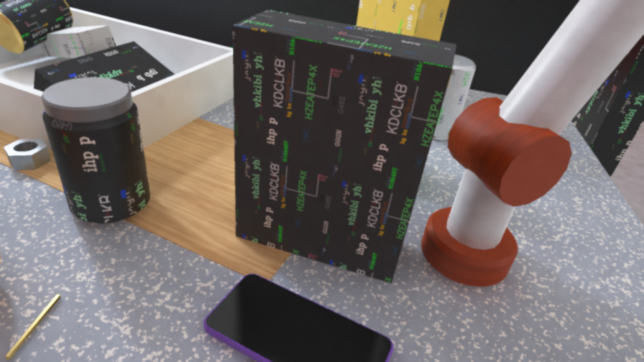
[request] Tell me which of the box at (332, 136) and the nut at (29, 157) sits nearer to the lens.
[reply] Pretty sure it's the box.
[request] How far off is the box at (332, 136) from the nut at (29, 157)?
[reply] That's roughly 374 mm.
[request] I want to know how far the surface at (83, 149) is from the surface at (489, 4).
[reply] approx 855 mm
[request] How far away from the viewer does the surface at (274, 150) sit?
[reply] I'd estimate 363 mm.
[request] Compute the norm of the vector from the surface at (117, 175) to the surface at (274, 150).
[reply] I'd say 162 mm.
